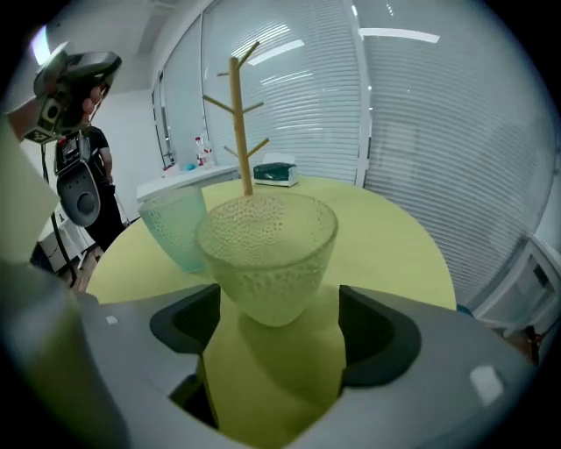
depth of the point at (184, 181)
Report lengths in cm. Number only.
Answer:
53.5
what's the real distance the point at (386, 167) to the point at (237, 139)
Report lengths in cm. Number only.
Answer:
53.6
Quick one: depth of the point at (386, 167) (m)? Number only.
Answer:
0.415
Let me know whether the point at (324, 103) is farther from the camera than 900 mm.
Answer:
no
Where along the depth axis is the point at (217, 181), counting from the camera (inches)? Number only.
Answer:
27.3
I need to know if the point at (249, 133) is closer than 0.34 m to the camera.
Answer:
no
